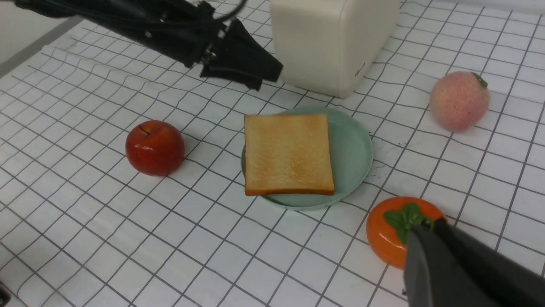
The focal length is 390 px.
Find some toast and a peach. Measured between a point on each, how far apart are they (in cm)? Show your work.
Toast: at (288, 158), depth ≈ 52.2 cm
Peach: at (460, 94), depth ≈ 49.4 cm
Difference in the image plane ≈ 23.3 cm
Depth difference = 52.2 - 49.4 = 2.8 cm
Total distance = √(difference in the image plane² + depth difference²) = √(23.3² + 2.8²) = 23.5 cm
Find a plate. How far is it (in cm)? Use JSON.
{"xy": [351, 145], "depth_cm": 55.7}
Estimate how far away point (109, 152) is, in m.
0.640
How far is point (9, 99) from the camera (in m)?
0.797
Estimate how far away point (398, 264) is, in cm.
40.4
